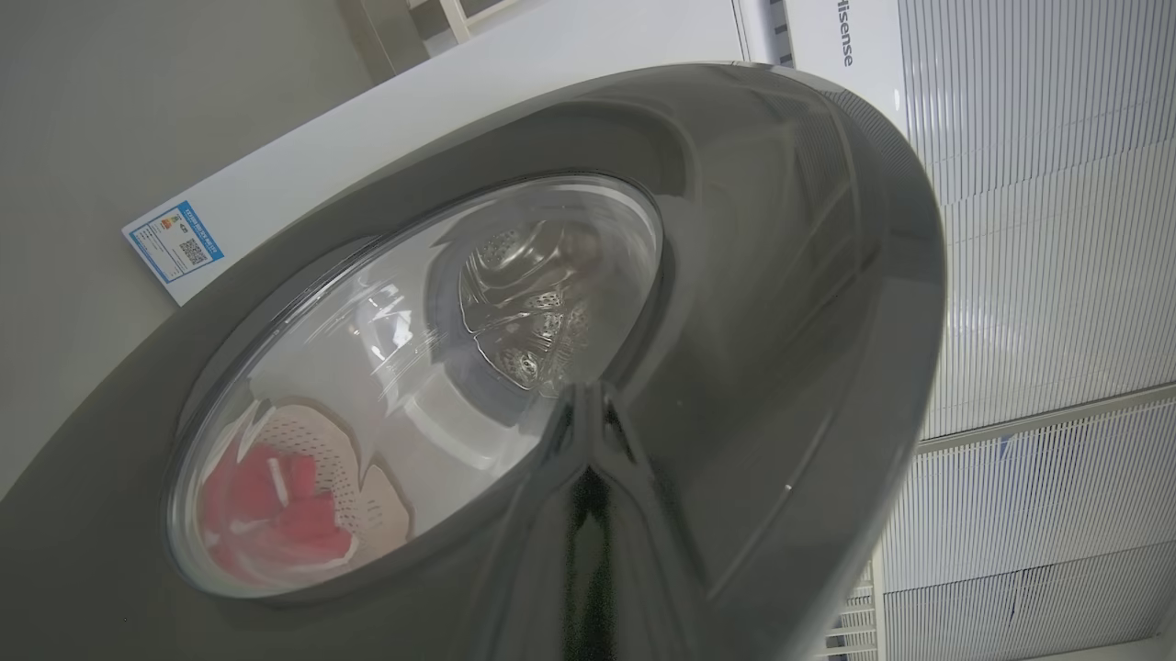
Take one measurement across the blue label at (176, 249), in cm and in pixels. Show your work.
Physical span ~ 7.0 cm
Edges: (158, 213), (189, 274)
Apparent span = sqrt((189 - 158)**2 + (274 - 213)**2) = 68 px
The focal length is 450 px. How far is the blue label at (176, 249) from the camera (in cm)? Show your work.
Depth = focal length * physical span / apparent span = 450 * 7.0 / 68 = 46.3 cm
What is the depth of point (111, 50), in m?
0.499
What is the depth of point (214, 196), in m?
0.443
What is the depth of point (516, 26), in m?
0.350
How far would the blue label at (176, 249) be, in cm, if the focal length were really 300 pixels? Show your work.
Depth = focal length * physical span / apparent span = 300 * 7.0 / 68 = 30.9 cm
